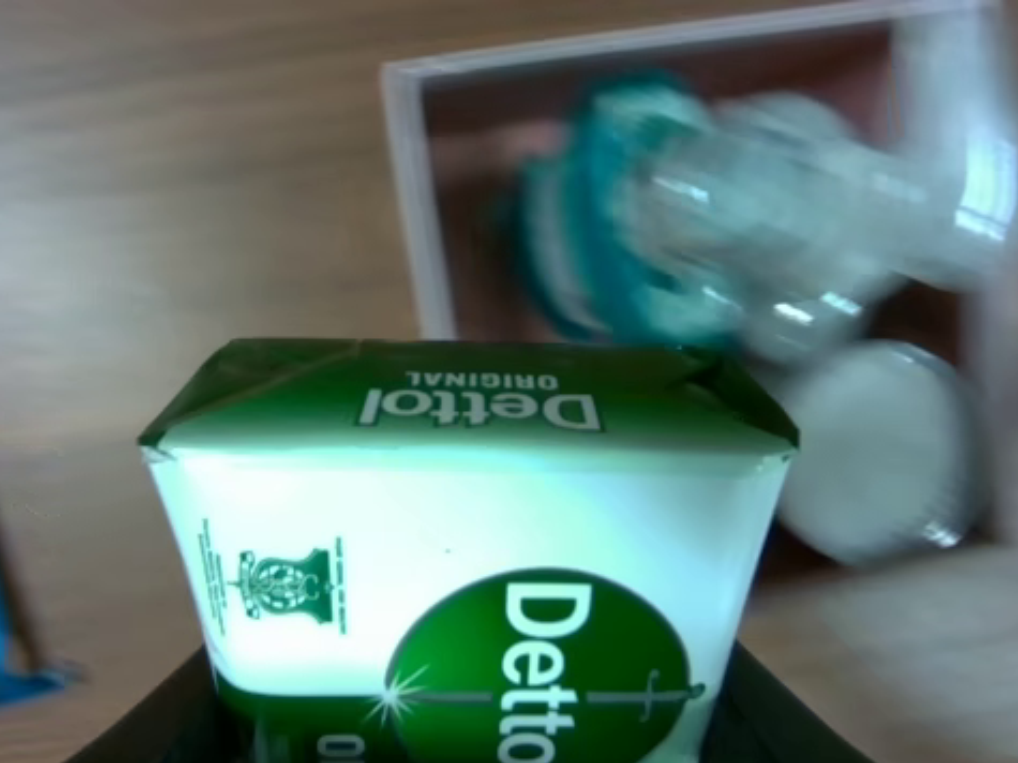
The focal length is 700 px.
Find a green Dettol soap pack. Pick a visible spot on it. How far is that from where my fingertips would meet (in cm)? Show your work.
Where the fingertips would meet: pixel (469, 633), depth ≈ 9.5 cm
Green Dettol soap pack: pixel (476, 562), depth ≈ 6.0 cm
Ahead = object depth - fingertip depth = 6.0 - 9.5 = -3.5 cm
Right of the fingertips ≈ 0.1 cm
Down from the fingertips ≈ -1.9 cm
Total distance = √(ahead² + right² + down²) = √((-3.5)² + 0.1² + (-1.9)²) = 4.0 cm
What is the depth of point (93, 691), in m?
0.309
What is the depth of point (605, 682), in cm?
6.5
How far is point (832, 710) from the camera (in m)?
0.349
